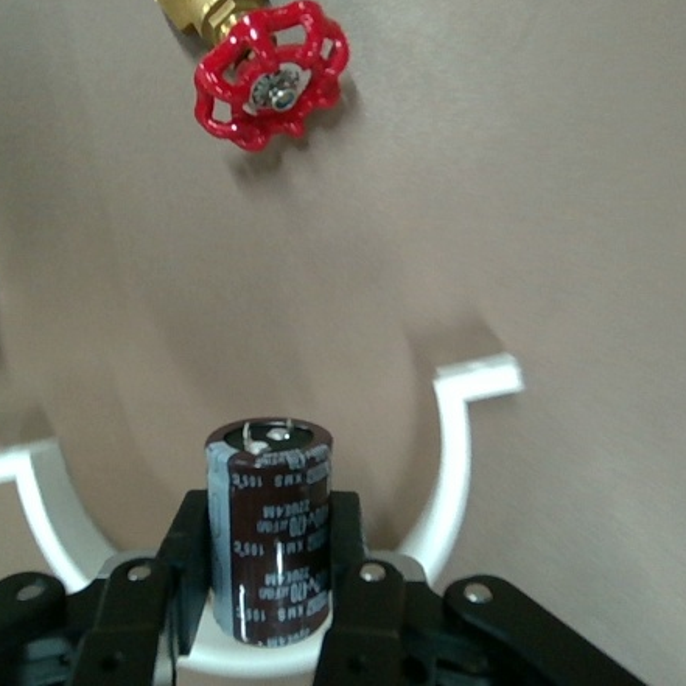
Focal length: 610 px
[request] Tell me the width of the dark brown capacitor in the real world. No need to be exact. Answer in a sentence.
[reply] From the image, the width of the dark brown capacitor is estimated at 3 centimeters.
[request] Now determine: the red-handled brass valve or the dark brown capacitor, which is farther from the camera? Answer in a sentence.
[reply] Between the red-handled brass valve and the dark brown capacitor, the greater distance from the camera belongs to the red-handled brass valve.
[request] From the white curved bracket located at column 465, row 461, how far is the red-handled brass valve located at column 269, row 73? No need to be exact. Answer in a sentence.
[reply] The red-handled brass valve lies at a distance from the white curved bracket of about 13 centimeters.
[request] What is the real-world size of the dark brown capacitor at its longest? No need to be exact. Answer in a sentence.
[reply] The longest visible dimension of the dark brown capacitor is 5 centimeters.
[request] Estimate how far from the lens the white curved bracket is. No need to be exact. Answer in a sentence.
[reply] From where the picture was taken, the white curved bracket is about 19 centimeters away.
